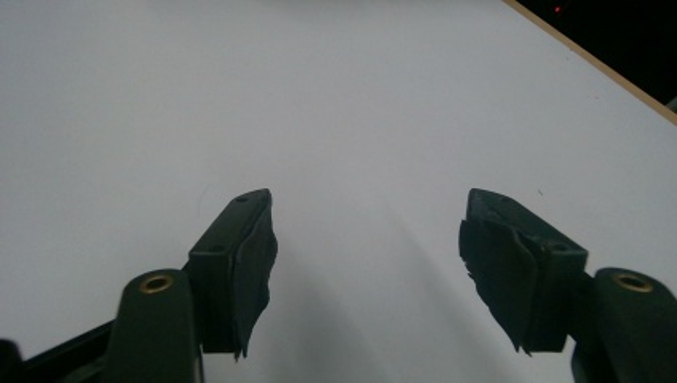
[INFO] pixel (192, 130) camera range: 169 millimeters
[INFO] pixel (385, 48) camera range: 268 millimeters
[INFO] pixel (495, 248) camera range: 79 millimeters
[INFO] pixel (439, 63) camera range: 277 millimeters
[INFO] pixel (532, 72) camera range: 313 millimeters
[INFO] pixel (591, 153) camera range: 253 millimeters
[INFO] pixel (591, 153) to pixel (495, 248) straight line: 234 millimeters
